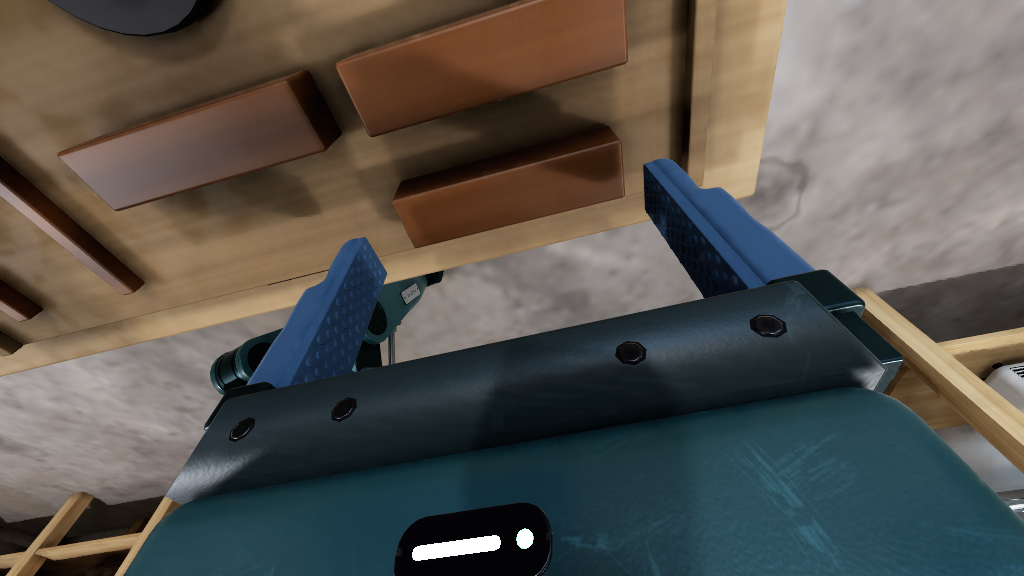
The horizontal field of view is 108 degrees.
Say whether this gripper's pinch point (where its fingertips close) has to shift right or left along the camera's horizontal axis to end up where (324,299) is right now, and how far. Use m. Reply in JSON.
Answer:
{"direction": "left", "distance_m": 0.058}

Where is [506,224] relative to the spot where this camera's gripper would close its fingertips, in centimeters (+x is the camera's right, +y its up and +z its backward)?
(0.1, 0.3, -2.0)

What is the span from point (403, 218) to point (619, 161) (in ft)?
0.315

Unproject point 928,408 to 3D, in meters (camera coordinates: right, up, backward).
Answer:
(1.490, -0.431, -1.332)

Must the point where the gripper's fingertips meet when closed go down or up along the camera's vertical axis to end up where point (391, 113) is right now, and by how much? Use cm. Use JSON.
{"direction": "up", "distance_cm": 3.9}

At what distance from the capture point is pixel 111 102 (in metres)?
0.152

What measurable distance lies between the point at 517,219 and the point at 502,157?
0.093 feet

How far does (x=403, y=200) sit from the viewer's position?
0.161 metres

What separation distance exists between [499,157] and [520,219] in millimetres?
29

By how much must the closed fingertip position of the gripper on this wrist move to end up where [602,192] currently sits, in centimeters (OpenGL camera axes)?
(4.3, 1.5, -1.2)

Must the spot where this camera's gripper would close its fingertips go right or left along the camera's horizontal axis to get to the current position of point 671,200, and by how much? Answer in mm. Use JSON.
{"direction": "right", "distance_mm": 53}

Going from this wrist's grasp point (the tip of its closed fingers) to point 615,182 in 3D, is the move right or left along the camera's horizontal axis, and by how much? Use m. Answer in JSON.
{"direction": "right", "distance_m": 0.048}

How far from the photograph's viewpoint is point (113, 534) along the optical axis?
2385mm

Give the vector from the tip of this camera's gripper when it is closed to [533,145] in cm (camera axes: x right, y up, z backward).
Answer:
(1.3, 3.8, -1.8)

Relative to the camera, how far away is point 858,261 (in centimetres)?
126.3

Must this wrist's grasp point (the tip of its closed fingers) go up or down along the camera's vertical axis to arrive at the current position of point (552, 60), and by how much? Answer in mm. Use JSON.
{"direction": "up", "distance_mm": 53}

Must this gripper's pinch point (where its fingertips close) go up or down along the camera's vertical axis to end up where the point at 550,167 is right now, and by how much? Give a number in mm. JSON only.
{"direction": "up", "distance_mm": 24}

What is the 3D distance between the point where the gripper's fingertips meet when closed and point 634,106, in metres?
0.078

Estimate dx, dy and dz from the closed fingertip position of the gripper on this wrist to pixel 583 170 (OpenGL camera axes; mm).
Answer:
(33, 23, -5)

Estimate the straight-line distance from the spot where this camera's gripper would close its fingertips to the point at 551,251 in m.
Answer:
1.044
